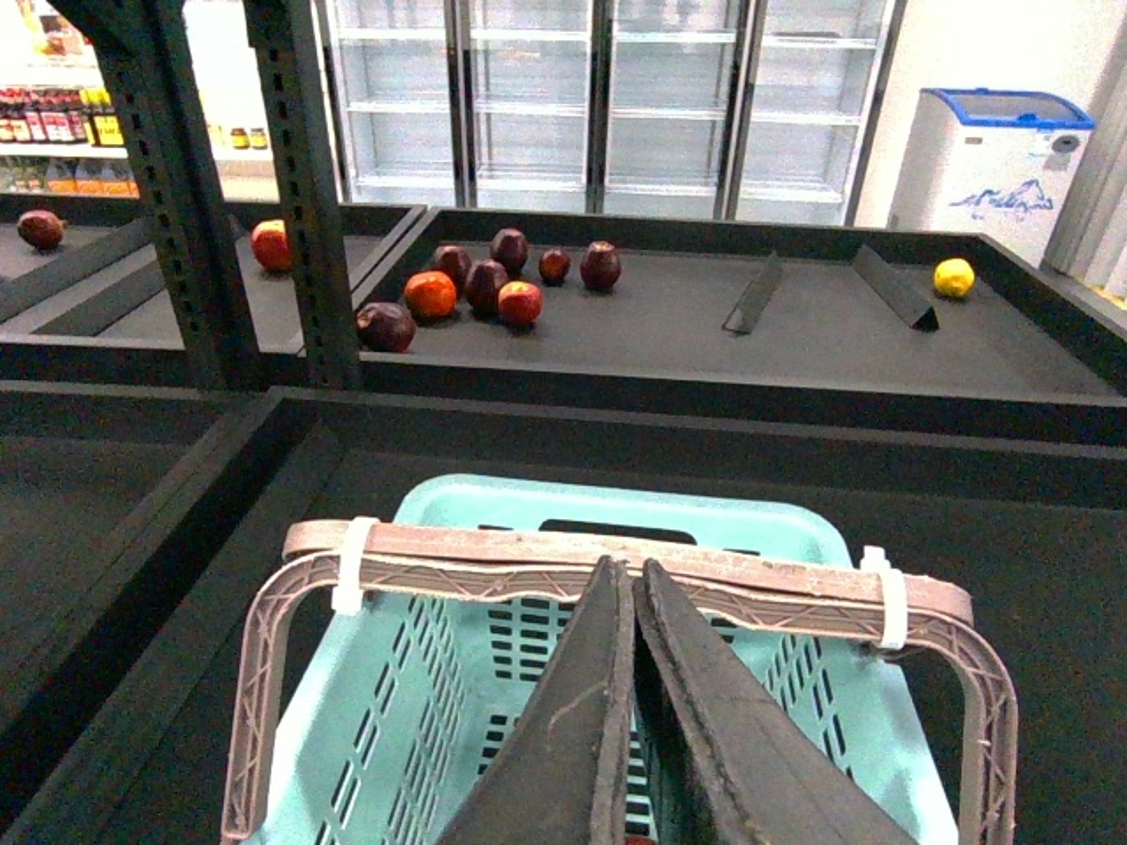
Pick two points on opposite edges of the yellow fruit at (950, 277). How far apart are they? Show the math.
Actual span ~ 7.0 cm
Edge pixels: (933, 273), (974, 283)
Span in the image = sqrt((974 - 933)**2 + (283 - 273)**2) = 42 px
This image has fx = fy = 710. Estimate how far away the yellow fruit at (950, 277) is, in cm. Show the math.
Distance from the camera = focal length * actual span / span in the image = 710 * 7.0 / 42 = 118.3 cm
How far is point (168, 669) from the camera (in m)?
0.541
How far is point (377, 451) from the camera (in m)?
0.791
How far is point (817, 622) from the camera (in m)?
0.242
